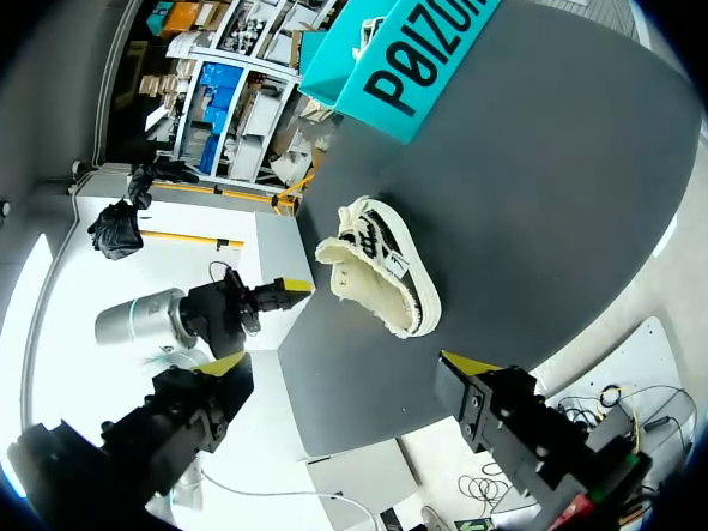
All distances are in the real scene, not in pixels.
Question: Based on this photo, what's the distance between the spot at (211, 394) and the spot at (354, 379)?
Answer: 44.7 cm

Question: Based on this photo, what's the distance between the spot at (343, 133) and the spot at (265, 125)?
Answer: 186.6 cm

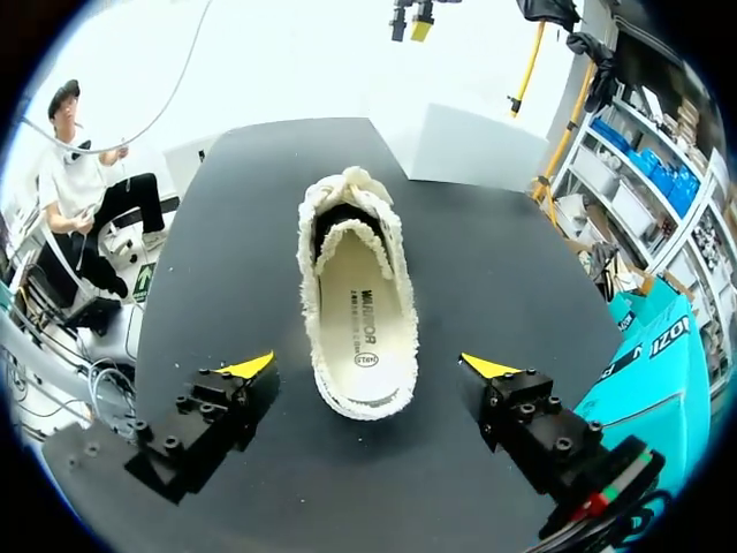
Question: Based on this photo, what's the distance between the spot at (387, 436) and the spot at (230, 244)?
Answer: 25.9 cm

Question: Based on this photo, what's the distance between the spot at (403, 326) and the spot at (276, 95)?
Answer: 143.7 cm

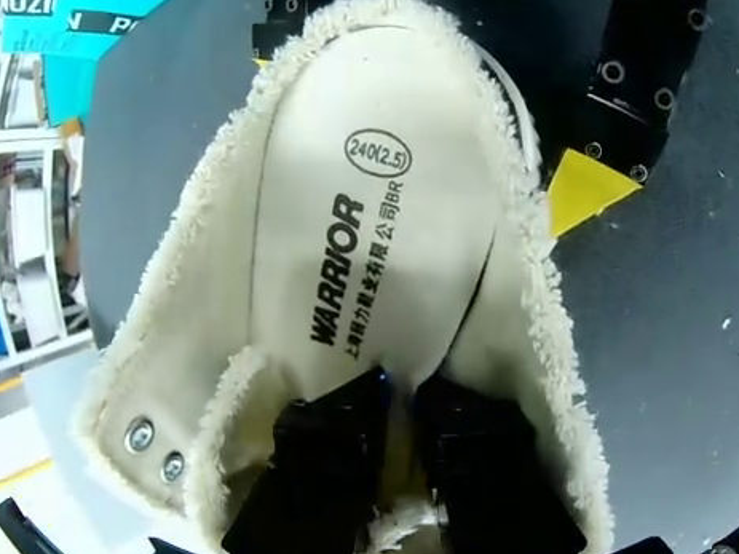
Question: Based on this photo, what's the distance between the spot at (395, 152) and the spot at (192, 206)?
Answer: 5.7 cm

Question: Based on this photo, what's the distance between the spot at (420, 179) and the spot at (447, 356)?
Answer: 5.3 cm

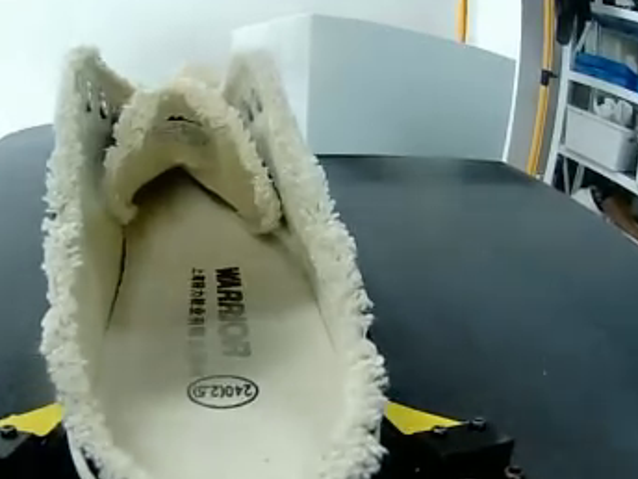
Question: Based on this photo, what's the distance between the spot at (395, 414) and the spot at (314, 208)?
Answer: 5.8 cm

Question: Based on this photo, what's the distance between the spot at (256, 93) and the spot at (195, 110)?
Answer: 2.8 cm

